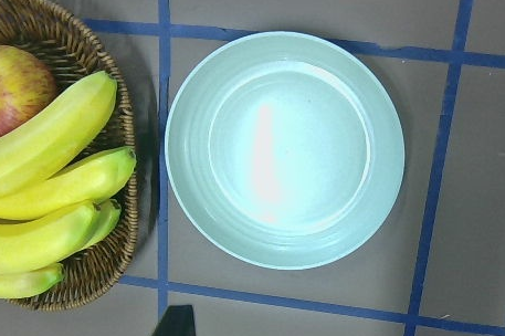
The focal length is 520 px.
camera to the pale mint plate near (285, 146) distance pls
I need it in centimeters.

43.5cm

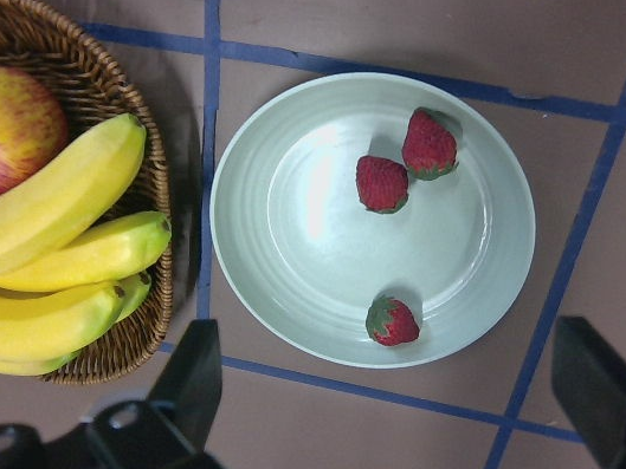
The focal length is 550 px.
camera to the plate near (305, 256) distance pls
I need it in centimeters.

36.5cm

